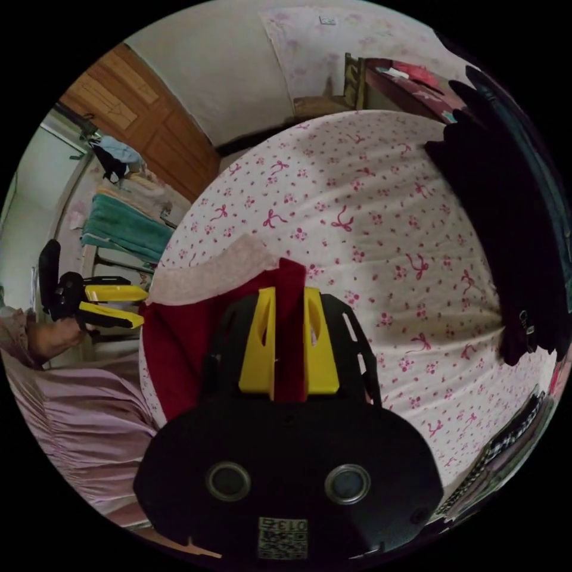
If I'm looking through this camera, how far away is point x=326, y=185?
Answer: About 18.4 centimeters.
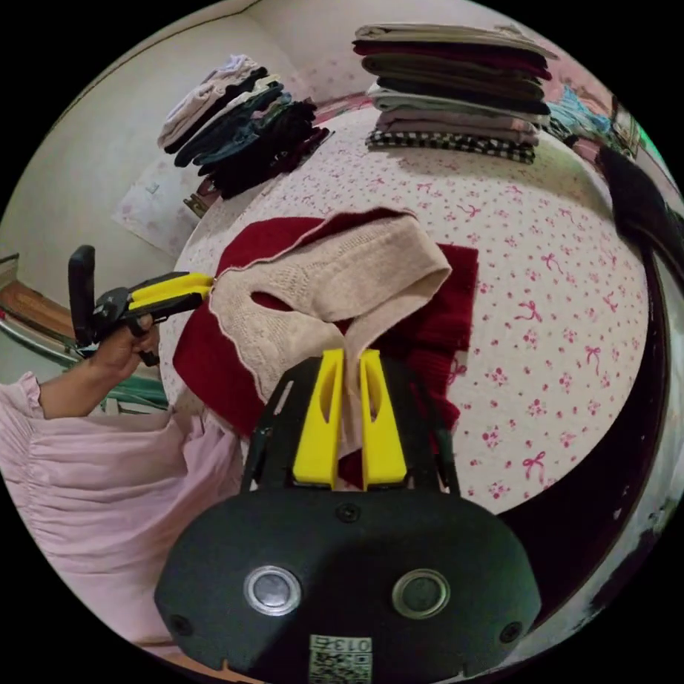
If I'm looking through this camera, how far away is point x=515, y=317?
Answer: About 16.6 centimeters.
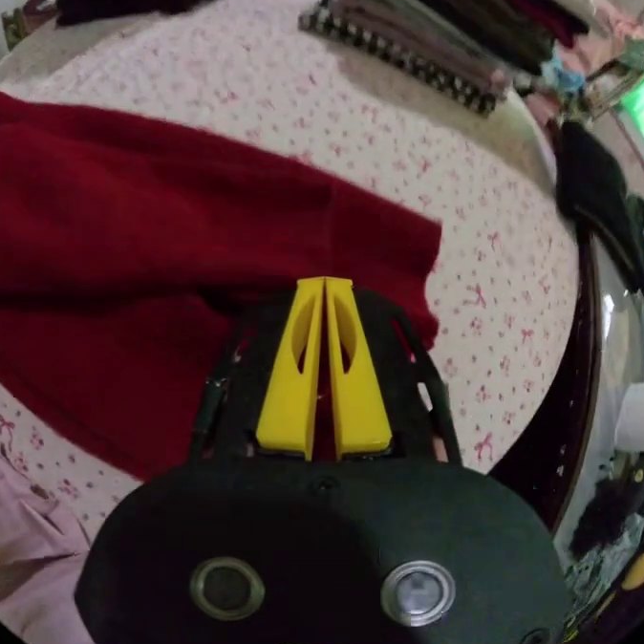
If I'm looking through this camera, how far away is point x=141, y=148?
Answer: About 16.7 centimeters.
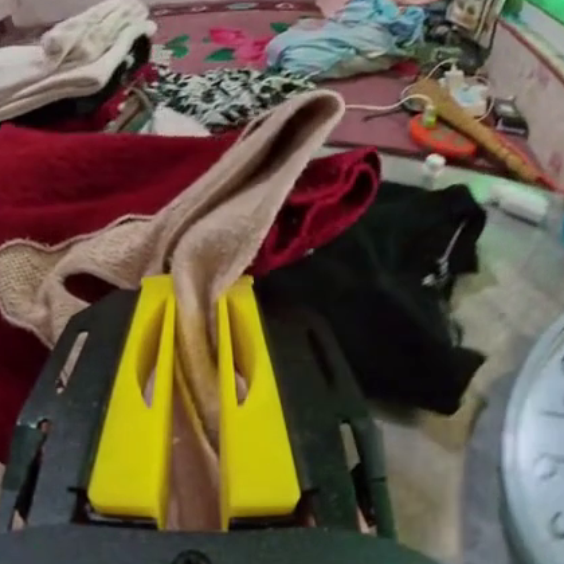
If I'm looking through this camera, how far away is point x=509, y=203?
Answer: About 57.5 centimeters.
